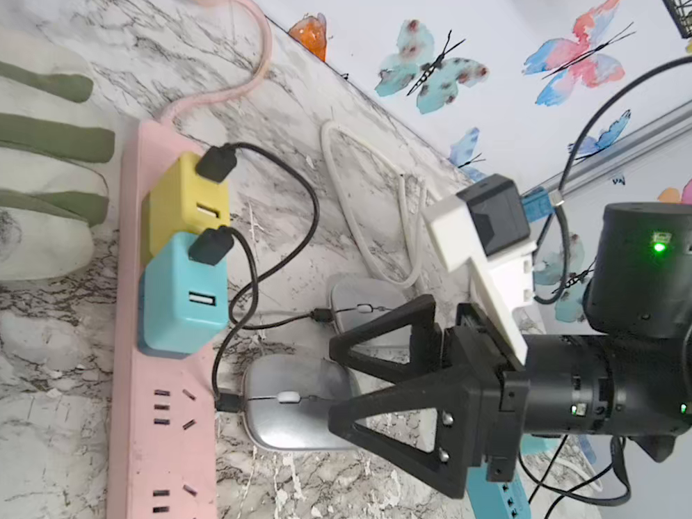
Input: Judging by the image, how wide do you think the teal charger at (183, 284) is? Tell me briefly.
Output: The real width of the teal charger at (183, 284) is roughly 3.8 cm.
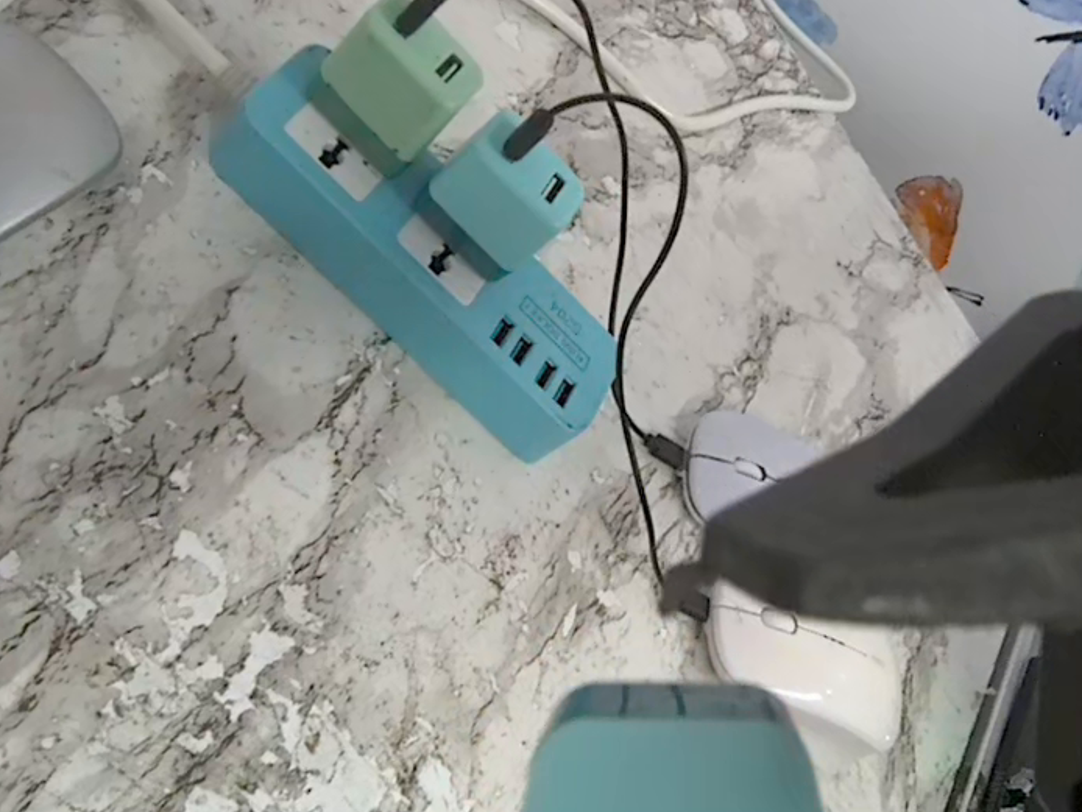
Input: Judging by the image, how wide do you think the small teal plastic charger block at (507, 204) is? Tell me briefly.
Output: The real width of the small teal plastic charger block at (507, 204) is roughly 4.4 cm.
